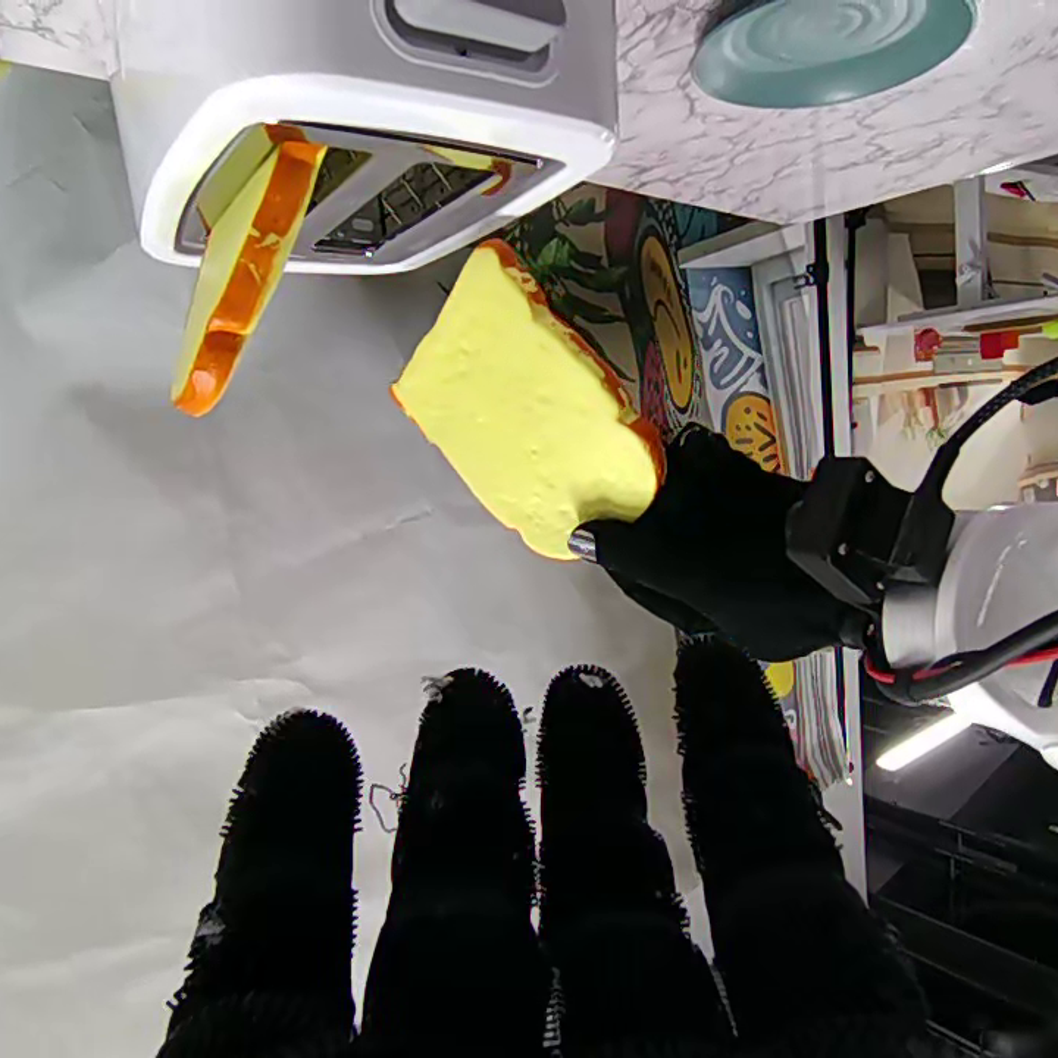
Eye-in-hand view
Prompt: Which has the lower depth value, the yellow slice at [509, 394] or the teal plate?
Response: the yellow slice

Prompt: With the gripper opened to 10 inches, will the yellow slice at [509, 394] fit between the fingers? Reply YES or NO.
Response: YES

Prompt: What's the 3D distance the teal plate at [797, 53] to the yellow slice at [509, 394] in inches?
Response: 15.2 inches

